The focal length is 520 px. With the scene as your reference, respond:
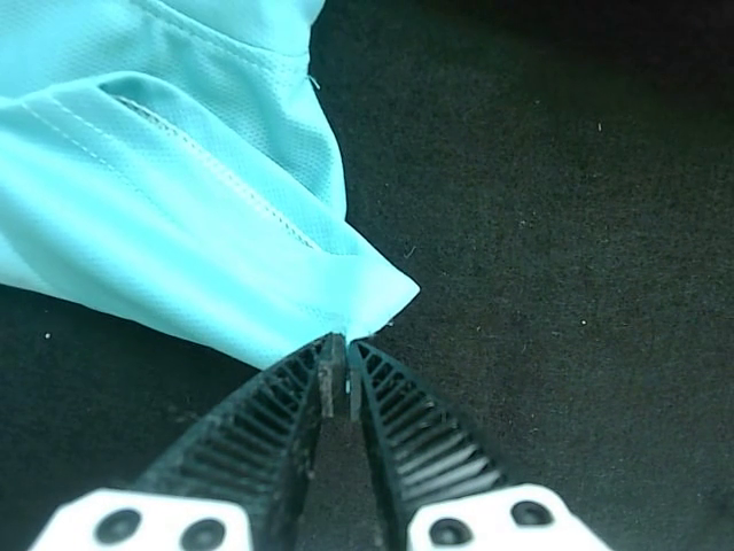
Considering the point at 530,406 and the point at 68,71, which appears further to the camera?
the point at 530,406

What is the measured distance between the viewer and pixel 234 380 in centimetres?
16.9

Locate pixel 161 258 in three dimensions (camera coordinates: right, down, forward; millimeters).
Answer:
(-61, -5, 144)

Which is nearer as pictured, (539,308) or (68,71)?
(68,71)

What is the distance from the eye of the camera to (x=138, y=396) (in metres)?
0.167

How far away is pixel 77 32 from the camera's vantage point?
5.41 inches

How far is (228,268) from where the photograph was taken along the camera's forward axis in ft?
0.483

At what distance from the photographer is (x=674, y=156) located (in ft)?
0.553

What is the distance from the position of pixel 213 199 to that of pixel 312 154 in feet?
0.100

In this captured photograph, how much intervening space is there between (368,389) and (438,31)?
108mm

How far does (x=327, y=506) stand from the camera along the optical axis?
18.1 centimetres

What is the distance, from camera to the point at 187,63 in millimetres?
141

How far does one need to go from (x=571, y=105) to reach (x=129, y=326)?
0.155m

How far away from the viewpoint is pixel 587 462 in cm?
18.7

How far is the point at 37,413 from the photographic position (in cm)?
16.4

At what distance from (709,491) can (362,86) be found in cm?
19.4

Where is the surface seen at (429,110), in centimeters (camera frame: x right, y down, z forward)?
(1.5, -5.0, 15.8)

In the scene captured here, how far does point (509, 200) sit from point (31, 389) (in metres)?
0.162

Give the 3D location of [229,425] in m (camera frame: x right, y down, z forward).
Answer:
(-0.028, 0.028, 0.097)
